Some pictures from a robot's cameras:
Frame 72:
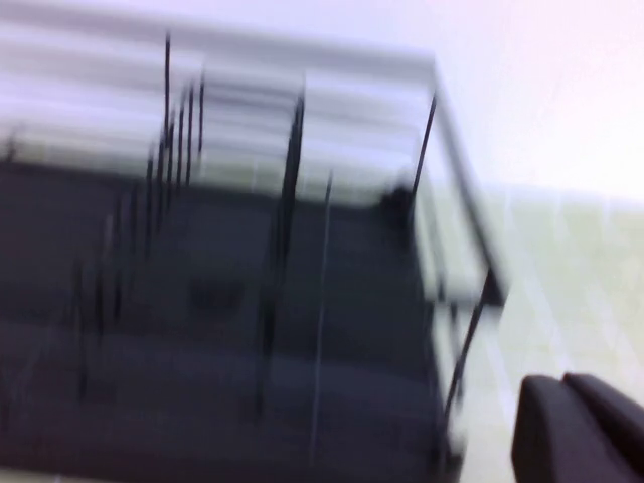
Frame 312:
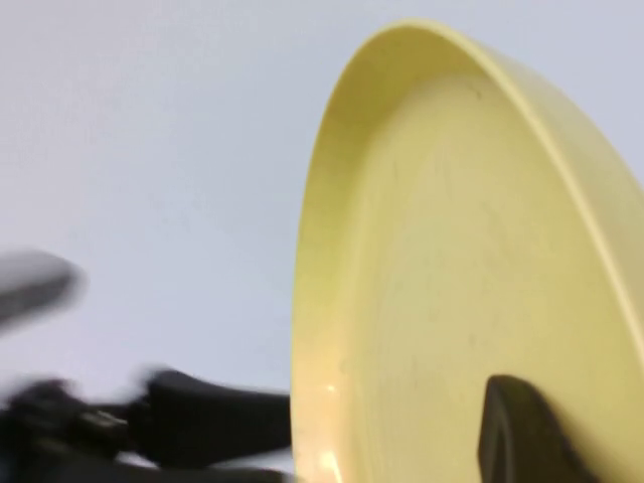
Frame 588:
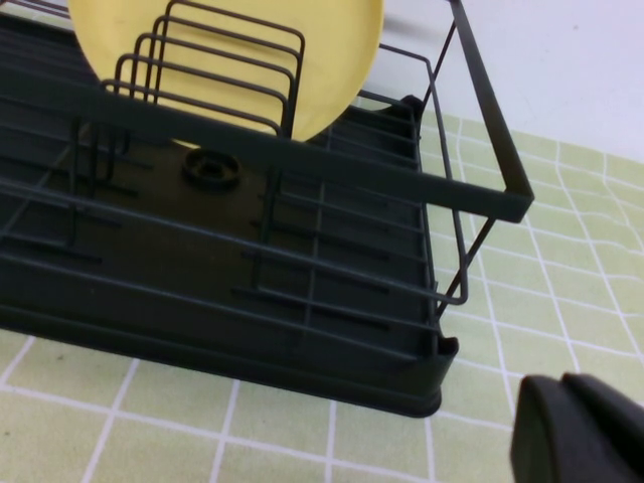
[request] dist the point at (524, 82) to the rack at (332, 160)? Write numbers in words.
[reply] Forty-seven centimetres.
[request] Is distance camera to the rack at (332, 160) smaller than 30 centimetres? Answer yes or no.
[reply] Yes.
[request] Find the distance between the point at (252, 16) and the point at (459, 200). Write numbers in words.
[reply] Twenty-seven centimetres.
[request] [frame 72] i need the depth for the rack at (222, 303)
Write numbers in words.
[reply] Forty-six centimetres.
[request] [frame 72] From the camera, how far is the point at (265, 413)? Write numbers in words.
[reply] Thirty-seven centimetres.
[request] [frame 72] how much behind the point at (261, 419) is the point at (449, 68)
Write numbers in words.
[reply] Twenty-four centimetres.
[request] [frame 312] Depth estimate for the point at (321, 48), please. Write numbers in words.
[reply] Fifty-four centimetres.
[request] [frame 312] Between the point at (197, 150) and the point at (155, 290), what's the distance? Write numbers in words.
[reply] Fifteen centimetres.
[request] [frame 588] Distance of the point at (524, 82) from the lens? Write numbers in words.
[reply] Sixty-three centimetres.
